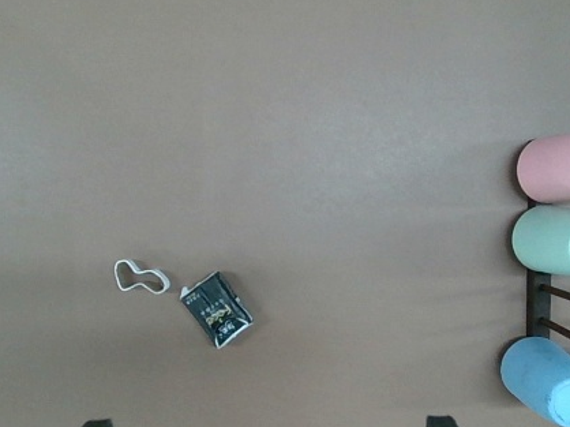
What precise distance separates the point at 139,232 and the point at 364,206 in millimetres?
269

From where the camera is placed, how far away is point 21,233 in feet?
2.101

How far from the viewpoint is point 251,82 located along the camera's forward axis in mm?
624

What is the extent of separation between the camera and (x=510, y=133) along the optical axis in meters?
0.613

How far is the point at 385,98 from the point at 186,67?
23.5 cm

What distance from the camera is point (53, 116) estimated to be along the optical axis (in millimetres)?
634

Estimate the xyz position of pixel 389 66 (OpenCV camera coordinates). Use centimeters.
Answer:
(12.2, -17.1, 61.7)

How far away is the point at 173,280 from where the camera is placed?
635 millimetres

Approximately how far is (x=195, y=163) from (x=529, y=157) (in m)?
0.381

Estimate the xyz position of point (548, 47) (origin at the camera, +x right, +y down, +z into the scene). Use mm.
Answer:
(308, -194, 608)

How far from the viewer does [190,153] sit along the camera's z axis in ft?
2.064

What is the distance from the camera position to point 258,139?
2.052 ft

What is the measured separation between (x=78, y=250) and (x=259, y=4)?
360mm

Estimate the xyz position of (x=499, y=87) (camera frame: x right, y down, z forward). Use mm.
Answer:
(251, -147, 612)

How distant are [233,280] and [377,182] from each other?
206mm

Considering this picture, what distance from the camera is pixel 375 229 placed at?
62.4 cm

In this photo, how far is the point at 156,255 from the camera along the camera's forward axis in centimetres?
63.5

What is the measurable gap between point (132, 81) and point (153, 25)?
0.225 feet
